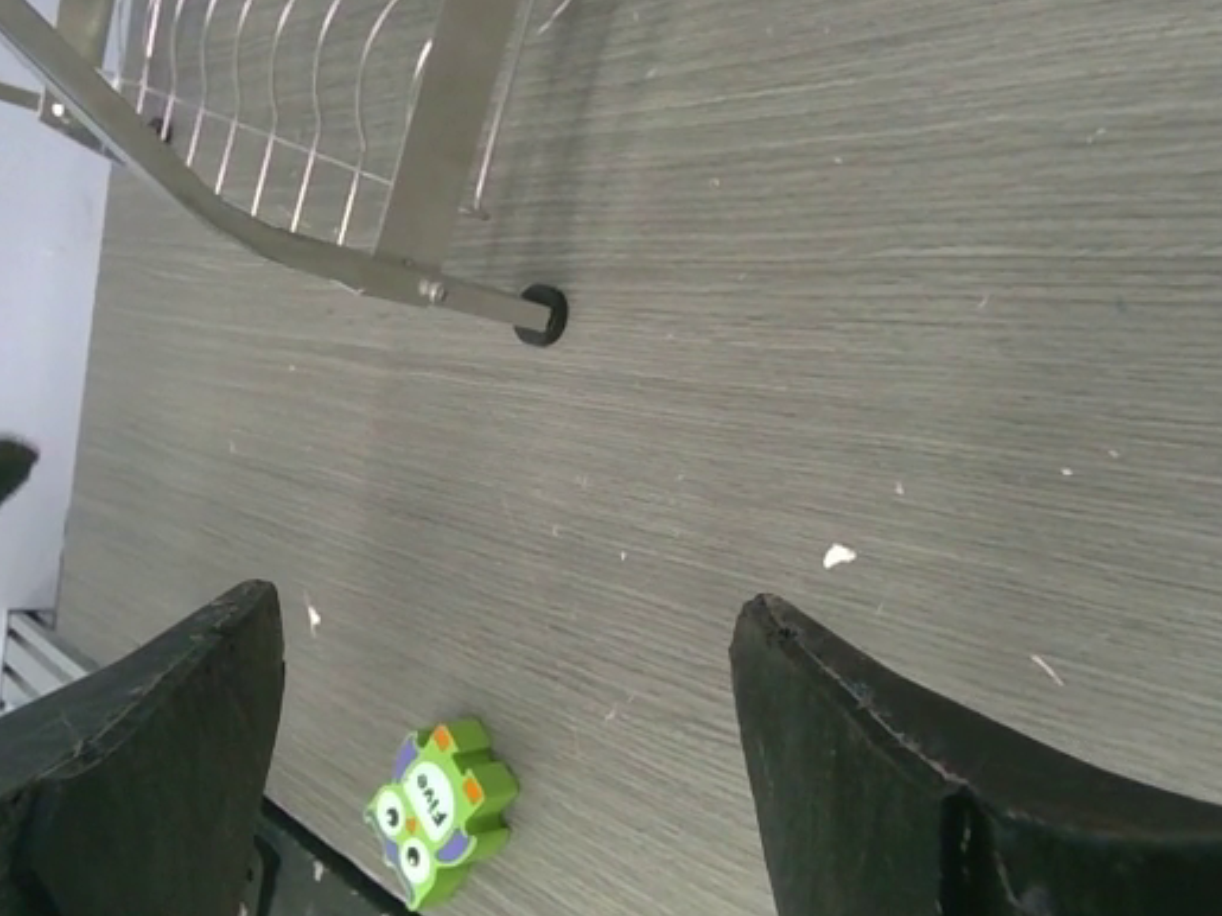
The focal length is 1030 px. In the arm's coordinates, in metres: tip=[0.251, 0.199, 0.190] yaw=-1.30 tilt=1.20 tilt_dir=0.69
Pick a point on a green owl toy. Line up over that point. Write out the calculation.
Green owl toy: at (437, 800)
Where the gripper would land: (988, 621)
Error right in the image ≈ -0.210 m
Error up in the image ≈ -0.067 m
Image right, in the arm's axes = (cos(yaw), sin(yaw)) = (cos(-1.30), sin(-1.30)) = (0.267, -0.964)
Image up, in the arm's axes = (-sin(yaw), cos(yaw)) = (0.964, 0.267)
Move = error right × image right + error up × image up = -0.210 × (0.267, -0.964) + (-0.067) × (0.964, 0.267) = (-0.121, 0.185) m
Target = tip + move = (0.251, 0.199) + (-0.121, 0.185) = (0.130, 0.384) m
Distance to move = √((-0.121)² + 0.185²) = 0.221 m
Already lined up (within 0.02 m)? 0.221 ≥ 0.02, so no
